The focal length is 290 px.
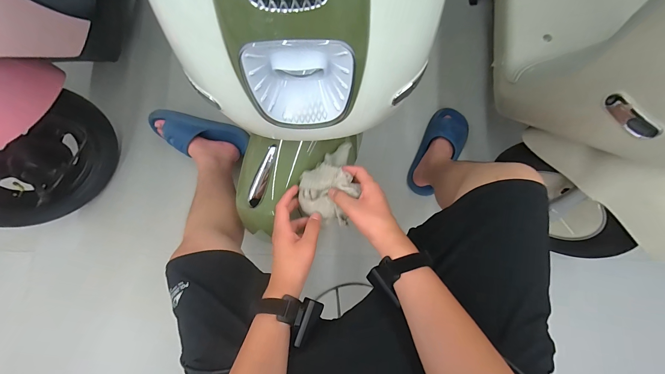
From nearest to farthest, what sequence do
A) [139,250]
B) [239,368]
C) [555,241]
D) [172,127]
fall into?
[239,368] < [555,241] < [172,127] < [139,250]

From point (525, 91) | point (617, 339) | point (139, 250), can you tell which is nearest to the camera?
point (525, 91)

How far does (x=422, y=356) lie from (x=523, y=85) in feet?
2.074

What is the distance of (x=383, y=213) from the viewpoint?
1.458 ft

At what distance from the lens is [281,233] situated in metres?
0.462

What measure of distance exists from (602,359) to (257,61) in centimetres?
173.9

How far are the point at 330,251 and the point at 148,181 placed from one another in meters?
0.680

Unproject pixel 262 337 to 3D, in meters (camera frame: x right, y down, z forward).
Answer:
(-0.093, 0.198, 0.387)

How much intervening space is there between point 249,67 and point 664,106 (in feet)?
1.885

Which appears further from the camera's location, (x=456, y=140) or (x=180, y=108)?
(x=180, y=108)

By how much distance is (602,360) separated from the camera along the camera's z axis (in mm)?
1224

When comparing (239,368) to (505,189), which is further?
(505,189)

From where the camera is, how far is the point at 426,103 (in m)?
1.014

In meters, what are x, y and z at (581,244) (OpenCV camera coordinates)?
(0.654, 0.151, 0.768)

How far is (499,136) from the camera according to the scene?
1.003 m

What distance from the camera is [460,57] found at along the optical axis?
1.277 meters

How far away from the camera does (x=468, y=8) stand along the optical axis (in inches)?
46.55

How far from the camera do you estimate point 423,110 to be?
1022 millimetres

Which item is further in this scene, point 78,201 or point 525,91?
point 78,201

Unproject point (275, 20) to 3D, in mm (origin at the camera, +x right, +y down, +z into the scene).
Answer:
(-63, -182, 321)

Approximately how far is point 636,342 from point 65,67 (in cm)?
237.6

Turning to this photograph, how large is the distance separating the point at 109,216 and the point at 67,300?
1.095 ft

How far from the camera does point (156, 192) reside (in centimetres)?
103.9
